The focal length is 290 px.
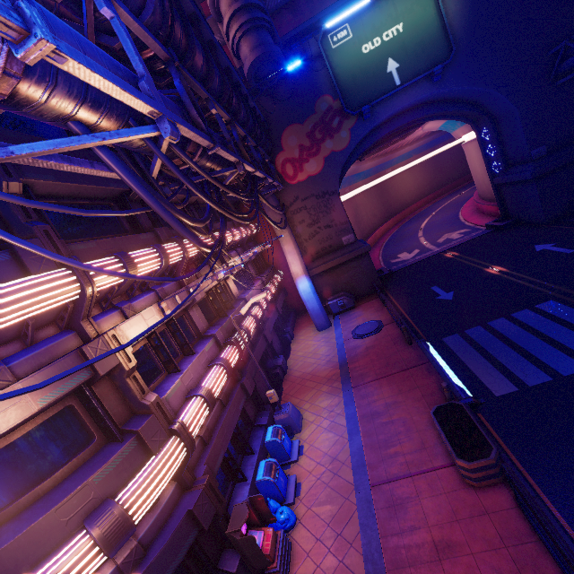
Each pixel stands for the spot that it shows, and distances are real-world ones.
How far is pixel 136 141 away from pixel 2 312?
3.98 m

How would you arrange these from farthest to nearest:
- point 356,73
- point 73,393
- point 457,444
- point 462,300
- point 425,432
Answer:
1. point 356,73
2. point 462,300
3. point 425,432
4. point 457,444
5. point 73,393

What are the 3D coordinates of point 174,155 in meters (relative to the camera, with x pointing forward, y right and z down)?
(7.25, -2.84, -3.32)

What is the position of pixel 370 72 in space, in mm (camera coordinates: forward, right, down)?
(19625, 5734, -14688)

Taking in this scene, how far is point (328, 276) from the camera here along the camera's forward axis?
23859 mm

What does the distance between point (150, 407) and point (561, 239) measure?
24.0 m

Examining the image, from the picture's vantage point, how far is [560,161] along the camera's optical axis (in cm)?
1973

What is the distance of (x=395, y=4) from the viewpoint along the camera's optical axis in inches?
730

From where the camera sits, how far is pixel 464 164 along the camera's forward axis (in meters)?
57.7

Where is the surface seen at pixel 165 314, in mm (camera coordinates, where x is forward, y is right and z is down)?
(9383, -3973, 894)

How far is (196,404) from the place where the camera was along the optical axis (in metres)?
8.39

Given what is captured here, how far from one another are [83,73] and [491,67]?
84.7 feet

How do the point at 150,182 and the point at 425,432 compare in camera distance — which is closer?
the point at 150,182

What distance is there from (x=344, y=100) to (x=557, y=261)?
1662 centimetres

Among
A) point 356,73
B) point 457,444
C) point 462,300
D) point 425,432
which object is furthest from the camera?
point 356,73

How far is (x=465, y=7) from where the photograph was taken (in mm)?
18688

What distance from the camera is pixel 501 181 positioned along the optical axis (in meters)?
23.4

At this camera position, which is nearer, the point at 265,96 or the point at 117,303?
the point at 117,303

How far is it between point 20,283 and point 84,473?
3998 mm

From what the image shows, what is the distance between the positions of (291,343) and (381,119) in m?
17.7

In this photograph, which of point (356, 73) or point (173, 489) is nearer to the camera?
point (173, 489)

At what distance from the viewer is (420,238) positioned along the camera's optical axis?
3428 cm

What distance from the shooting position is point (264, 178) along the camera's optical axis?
14625 millimetres
